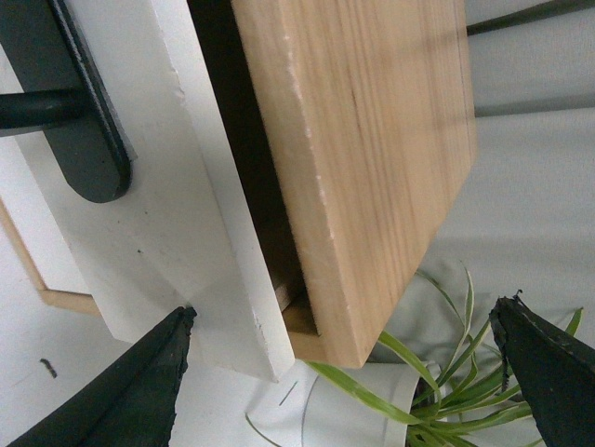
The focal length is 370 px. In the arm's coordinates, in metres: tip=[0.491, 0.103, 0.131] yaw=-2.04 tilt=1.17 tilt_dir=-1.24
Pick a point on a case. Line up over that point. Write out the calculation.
Case: at (373, 140)
Where the gripper would land: (326, 311)
Offset right in the image ≈ 0.010 m
Offset up in the image ≈ 0.052 m
Image right, in the arm's axes = (cos(yaw), sin(yaw)) = (cos(-2.04), sin(-2.04)) = (-0.452, -0.892)
Image up, in the arm's axes = (-sin(yaw), cos(yaw)) = (0.892, -0.452)
Move = offset right * image right + offset up * image up = 0.010 * (-0.452, -0.892) + 0.052 * (0.892, -0.452) = (0.042, -0.032) m
Target = tip + move = (0.491, 0.103) + (0.042, -0.032) = (0.533, 0.071) m
Length of the move = sqrt(0.042^2 + (-0.032)^2) = 0.053 m
Lined up to begin with (within 0.02 m)? 0.053 >= 0.02, so no
